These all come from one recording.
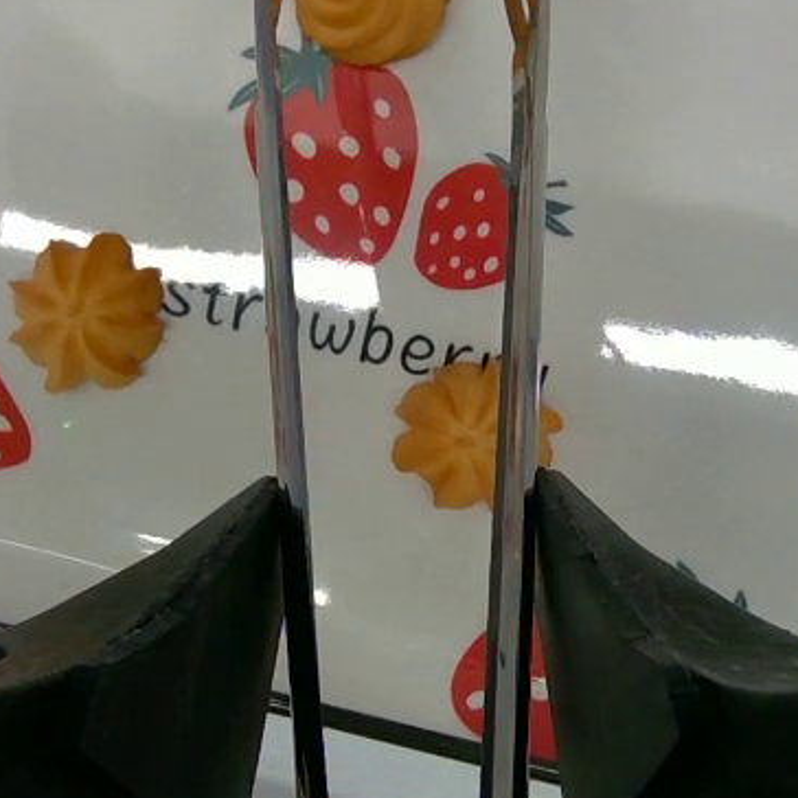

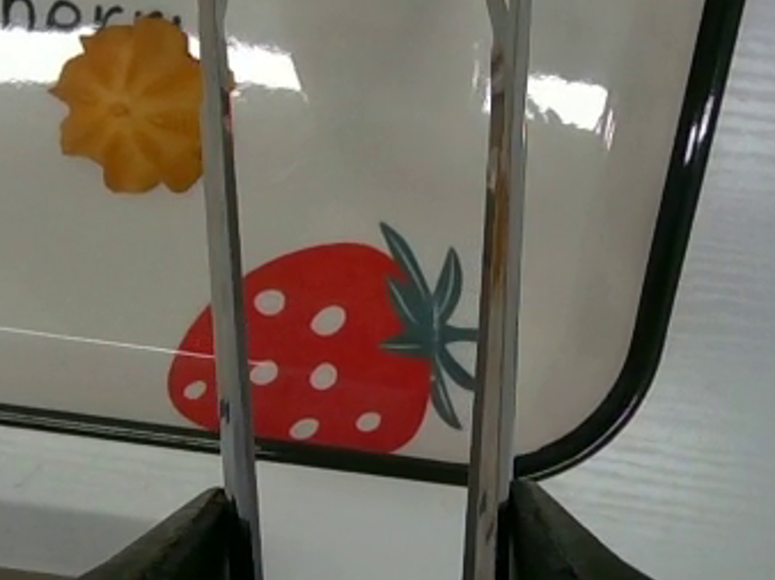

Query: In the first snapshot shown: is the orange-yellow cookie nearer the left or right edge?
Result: left
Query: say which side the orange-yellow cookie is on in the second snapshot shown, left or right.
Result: left
